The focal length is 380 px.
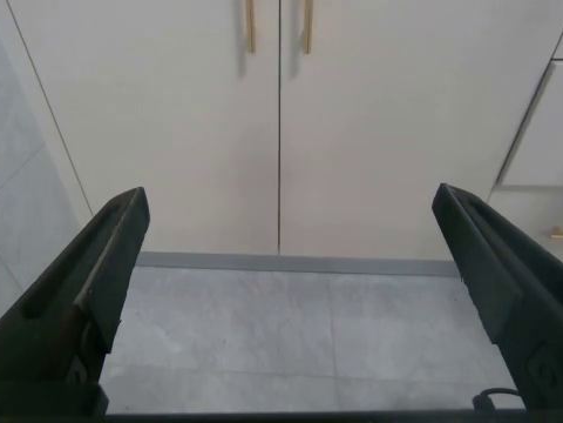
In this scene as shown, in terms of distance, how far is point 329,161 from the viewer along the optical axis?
0.736 metres

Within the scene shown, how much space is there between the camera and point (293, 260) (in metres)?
0.974

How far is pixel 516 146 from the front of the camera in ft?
2.327

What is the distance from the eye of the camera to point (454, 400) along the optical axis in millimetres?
792

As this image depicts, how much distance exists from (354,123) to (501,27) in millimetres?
254

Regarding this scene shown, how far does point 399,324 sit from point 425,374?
120mm

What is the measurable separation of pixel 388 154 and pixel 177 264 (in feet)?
1.991

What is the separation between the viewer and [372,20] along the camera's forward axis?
570 millimetres

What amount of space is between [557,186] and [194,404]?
85.3cm

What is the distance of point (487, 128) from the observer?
0.687 meters

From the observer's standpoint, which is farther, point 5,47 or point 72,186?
point 72,186

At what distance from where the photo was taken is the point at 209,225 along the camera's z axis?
0.846 metres

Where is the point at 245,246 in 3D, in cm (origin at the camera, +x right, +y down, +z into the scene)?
(-8.5, 8.1, 89.4)

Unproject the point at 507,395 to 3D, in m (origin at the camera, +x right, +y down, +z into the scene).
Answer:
(0.471, 0.383, 0.797)

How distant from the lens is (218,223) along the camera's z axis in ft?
2.769

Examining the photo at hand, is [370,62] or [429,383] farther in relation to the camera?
[429,383]

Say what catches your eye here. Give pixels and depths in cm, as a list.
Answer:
- floor (278, 329): 89.4 cm

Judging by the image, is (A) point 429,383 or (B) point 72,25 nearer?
(B) point 72,25
